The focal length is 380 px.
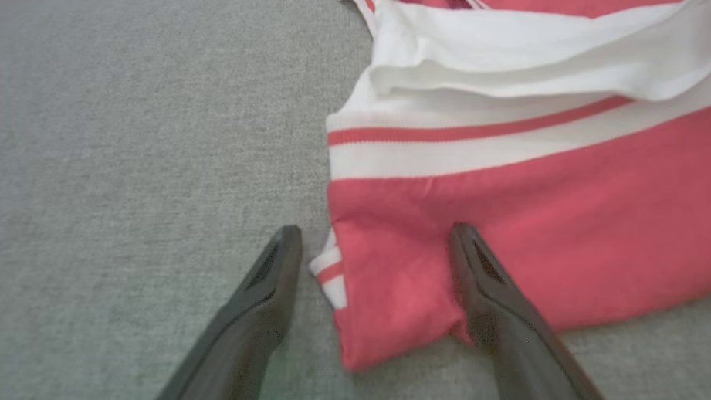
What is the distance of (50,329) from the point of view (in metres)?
0.10

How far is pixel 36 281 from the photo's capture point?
0.11 m

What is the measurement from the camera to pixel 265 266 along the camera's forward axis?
0.09 m

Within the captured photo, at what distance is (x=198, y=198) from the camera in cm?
11.6

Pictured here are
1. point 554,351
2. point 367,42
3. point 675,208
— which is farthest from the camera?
point 367,42

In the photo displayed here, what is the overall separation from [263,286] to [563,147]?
0.09 m

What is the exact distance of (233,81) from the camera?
14.8cm

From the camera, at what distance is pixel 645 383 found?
0.248 feet

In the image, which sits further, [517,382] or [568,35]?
[568,35]

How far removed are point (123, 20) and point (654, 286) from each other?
0.806 feet

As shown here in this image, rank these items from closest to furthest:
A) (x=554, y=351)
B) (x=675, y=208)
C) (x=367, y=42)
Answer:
1. (x=554, y=351)
2. (x=675, y=208)
3. (x=367, y=42)

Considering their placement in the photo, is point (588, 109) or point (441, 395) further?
point (588, 109)

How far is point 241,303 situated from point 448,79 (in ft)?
0.25

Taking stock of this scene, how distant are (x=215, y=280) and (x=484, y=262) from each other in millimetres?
69

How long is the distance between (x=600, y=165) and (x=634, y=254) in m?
0.03

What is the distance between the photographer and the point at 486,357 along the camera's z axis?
82mm

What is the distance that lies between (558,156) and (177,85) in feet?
0.46

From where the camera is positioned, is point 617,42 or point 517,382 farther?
point 617,42

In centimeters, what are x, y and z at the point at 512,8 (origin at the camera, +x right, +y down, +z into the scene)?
(6.5, -8.0, 15.4)

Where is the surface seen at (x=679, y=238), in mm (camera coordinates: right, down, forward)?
(80, 10, 87)

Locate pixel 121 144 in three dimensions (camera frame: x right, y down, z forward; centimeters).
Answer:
(-8.1, -1.9, 13.4)

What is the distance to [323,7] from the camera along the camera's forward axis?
178mm

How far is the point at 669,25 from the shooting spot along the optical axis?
96 millimetres
